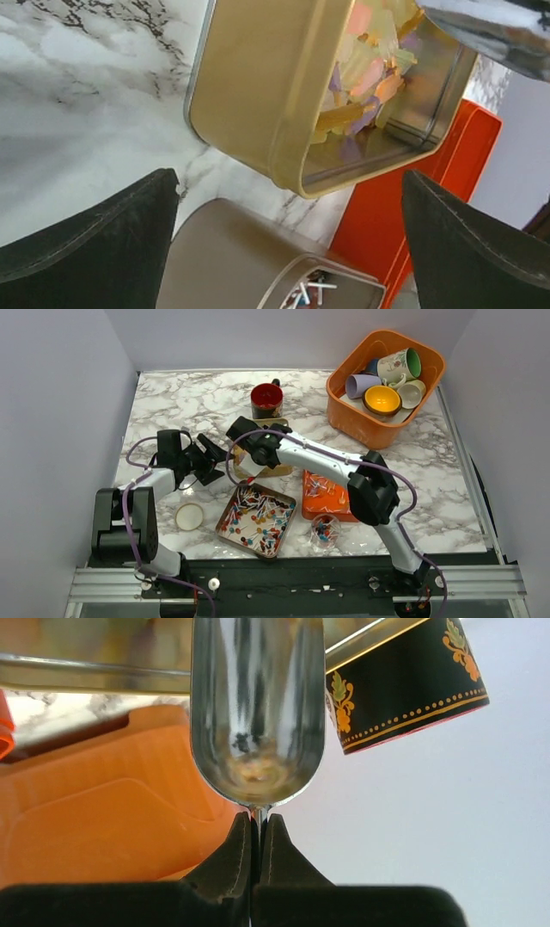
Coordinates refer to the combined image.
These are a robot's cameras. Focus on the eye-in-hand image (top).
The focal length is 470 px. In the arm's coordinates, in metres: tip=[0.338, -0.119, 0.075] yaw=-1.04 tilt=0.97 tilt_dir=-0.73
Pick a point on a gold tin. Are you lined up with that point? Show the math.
Gold tin: pixel (282, 7)
Going straight down, the gripper lands at: (162, 116)
Error right in the picture ≈ 0.030 m
Error up in the picture ≈ 0.041 m
Picture right, in the arm's axes = (cos(yaw), sin(yaw)) = (cos(-1.04), sin(-1.04)) = (0.506, -0.862)
Picture up, in the arm's axes = (-sin(yaw), cos(yaw)) = (0.862, 0.506)
Move = error right × picture right + error up × picture up = 0.030 × (0.506, -0.862) + 0.041 × (0.862, 0.506) = (0.051, -0.005) m
Goal = tip + move = (0.338, -0.119) + (0.051, -0.005) = (0.389, -0.124) m
Length of the move = √(0.051² + (-0.005)²) = 0.051 m
Lined up (within 0.02 m)? 0.051 ≥ 0.02, so no
